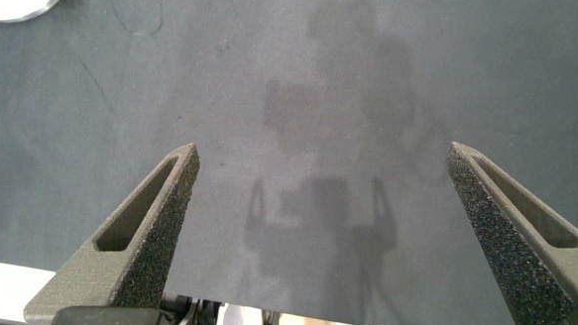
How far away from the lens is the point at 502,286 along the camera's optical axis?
0.295 feet

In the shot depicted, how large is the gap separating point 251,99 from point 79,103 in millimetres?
161

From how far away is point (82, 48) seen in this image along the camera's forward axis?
30.2 centimetres

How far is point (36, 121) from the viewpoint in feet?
0.990

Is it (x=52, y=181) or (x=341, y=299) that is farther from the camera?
(x=52, y=181)

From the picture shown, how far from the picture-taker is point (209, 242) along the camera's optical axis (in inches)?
11.28

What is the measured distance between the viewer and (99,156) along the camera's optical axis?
29.6 centimetres

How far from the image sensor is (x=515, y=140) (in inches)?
10.77

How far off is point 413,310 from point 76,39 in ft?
1.284

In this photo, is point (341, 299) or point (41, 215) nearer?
point (341, 299)

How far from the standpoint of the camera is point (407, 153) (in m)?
0.279

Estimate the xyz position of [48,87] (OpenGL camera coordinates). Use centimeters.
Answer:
(-22.5, 7.0, -30.2)

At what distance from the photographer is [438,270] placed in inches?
10.73

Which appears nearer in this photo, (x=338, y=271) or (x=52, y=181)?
(x=338, y=271)

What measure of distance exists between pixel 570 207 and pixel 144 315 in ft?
1.109

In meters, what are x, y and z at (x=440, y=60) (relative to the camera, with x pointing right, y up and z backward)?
(0.133, 0.089, -0.281)

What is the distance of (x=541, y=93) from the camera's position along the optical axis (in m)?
0.274

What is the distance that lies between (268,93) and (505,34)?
0.214 m

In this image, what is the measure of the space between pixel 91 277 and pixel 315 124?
0.233 m

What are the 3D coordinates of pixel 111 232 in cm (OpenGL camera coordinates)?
(-4.6, -1.8, -8.4)

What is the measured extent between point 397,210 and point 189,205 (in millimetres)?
183
